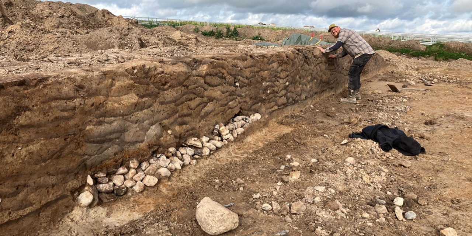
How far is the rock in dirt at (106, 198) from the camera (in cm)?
250.2
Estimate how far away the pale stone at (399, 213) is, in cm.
245.9
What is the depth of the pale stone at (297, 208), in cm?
251.2
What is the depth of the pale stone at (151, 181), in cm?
272.1
